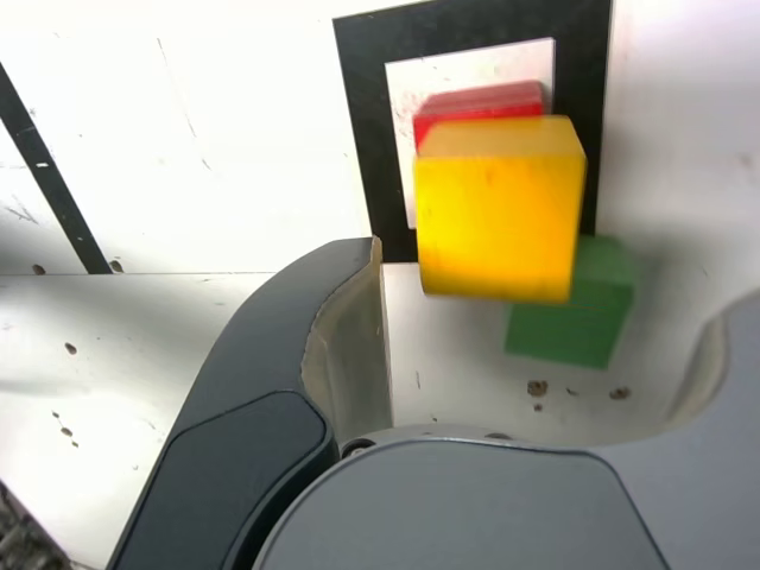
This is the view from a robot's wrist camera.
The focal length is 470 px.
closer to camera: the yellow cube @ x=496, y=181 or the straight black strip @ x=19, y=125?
the yellow cube
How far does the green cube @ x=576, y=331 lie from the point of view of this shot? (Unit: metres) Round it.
0.22 metres
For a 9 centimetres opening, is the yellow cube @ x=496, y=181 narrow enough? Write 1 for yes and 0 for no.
1
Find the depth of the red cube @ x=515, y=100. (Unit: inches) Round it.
6 inches
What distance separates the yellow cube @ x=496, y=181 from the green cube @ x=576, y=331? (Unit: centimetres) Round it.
13 centimetres
